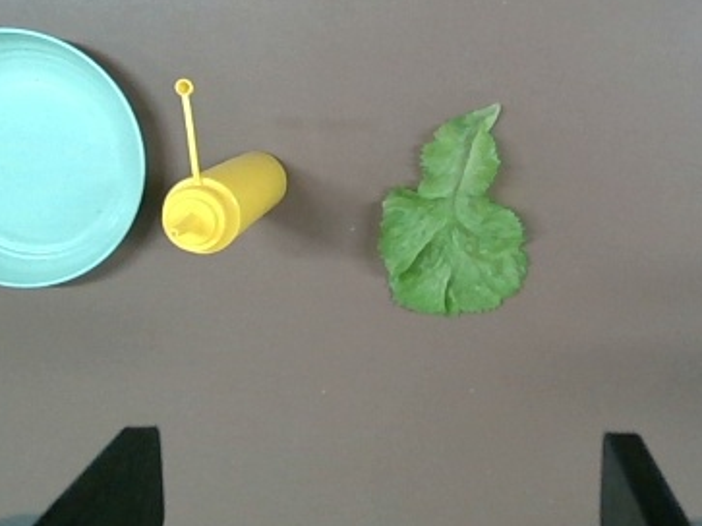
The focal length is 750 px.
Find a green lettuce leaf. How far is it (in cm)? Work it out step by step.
Location: (453, 221)
Edges: (431, 137), (467, 311)
Apparent span = √((467 - 431)² + (311 - 137)²) = 178 px
True span ≈ 14.2 cm
Depth = focal length · true span / apparent span = 750 · 14.2 / 178 = 59.8 cm
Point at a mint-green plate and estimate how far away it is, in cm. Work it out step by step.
Location: (14, 155)
Edges: (15, 29), (15, 287)
Apparent span = 287 - 29 = 258 px
True span ≈ 19.8 cm
Depth = focal length · true span / apparent span = 750 · 19.8 / 258 = 57.6 cm
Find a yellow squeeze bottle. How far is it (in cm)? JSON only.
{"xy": [225, 200], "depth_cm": 44.7}
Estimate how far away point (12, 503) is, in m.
0.63
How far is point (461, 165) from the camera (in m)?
0.57
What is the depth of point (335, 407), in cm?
61.6
